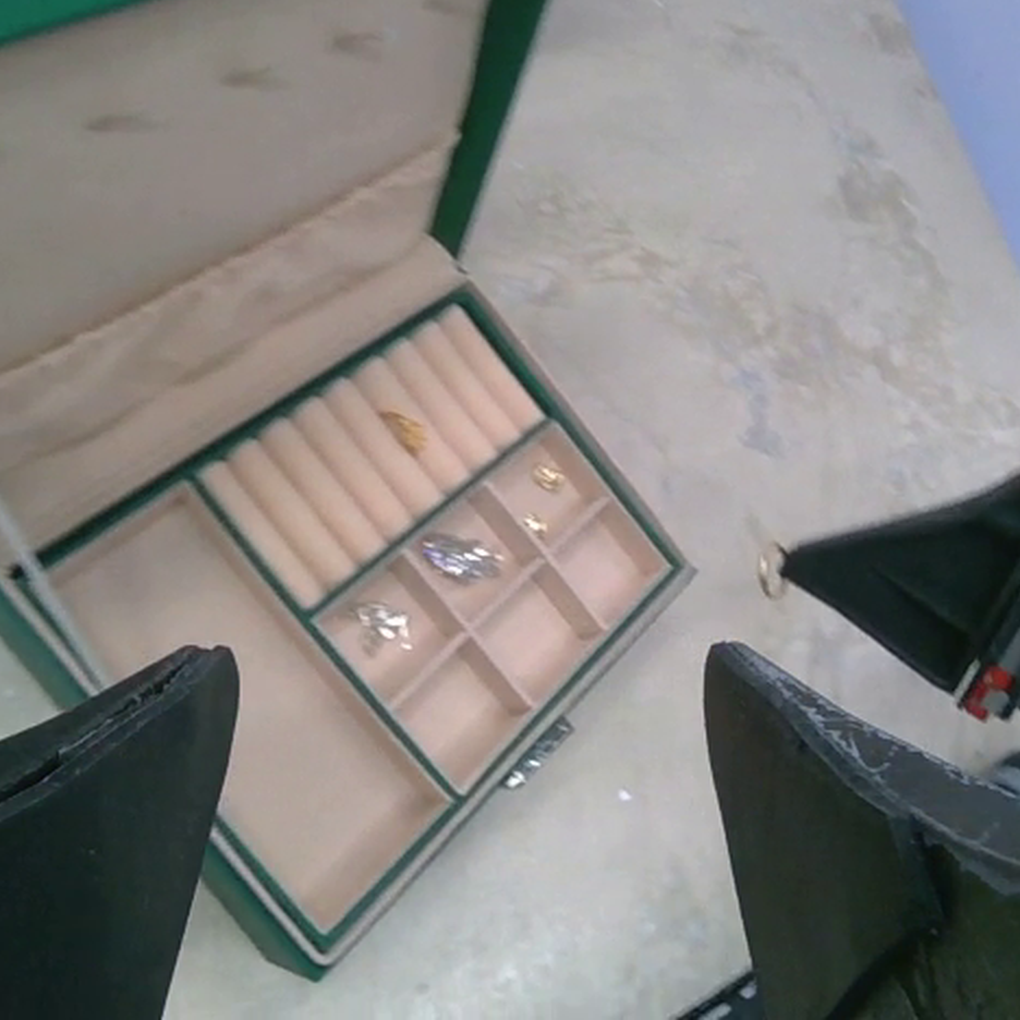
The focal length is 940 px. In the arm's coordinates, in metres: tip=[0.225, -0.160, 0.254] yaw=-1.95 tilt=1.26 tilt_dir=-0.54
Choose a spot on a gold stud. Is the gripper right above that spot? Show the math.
Gold stud: pixel (402, 426)
Going straight down, the gripper lands at: (187, 788)
Error right in the picture ≈ 0.054 m
Error up in the picture ≈ 0.138 m
Picture right, in the arm's axes = (cos(yaw), sin(yaw)) = (cos(-1.95), sin(-1.95)) = (-0.370, -0.929)
Picture up, in the arm's axes = (-sin(yaw), cos(yaw)) = (0.929, -0.370)
Move = error right × picture right + error up × picture up = 0.054 × (-0.370, -0.929) + 0.138 × (0.929, -0.370) = (0.108, -0.101) m
New position = tip + move = (0.225, -0.160) + (0.108, -0.101) = (0.333, -0.261) m
Length of the move = √(0.108² + (-0.101)²) = 0.148 m
Lined up (within 0.02 m)? 0.148 ≥ 0.02, so no
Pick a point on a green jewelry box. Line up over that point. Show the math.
Green jewelry box: pixel (125, 175)
Going straight down, the gripper lands at: (187, 788)
Error right in the picture ≈ -0.062 m
Error up in the picture ≈ 0.138 m
Picture right, in the arm's axes = (cos(yaw), sin(yaw)) = (cos(-1.95), sin(-1.95)) = (-0.370, -0.929)
Picture up, in the arm's axes = (-sin(yaw), cos(yaw)) = (0.929, -0.370)
Move = error right × picture right + error up × picture up = -0.062 × (-0.370, -0.929) + 0.138 × (0.929, -0.370) = (0.151, 0.007) m
New position = tip + move = (0.225, -0.160) + (0.151, 0.007) = (0.376, -0.153) m
Length of the move = √(0.151² + 0.007²) = 0.151 m
Lined up before the move (within 0.02 m)? 0.151 ≥ 0.02, so no
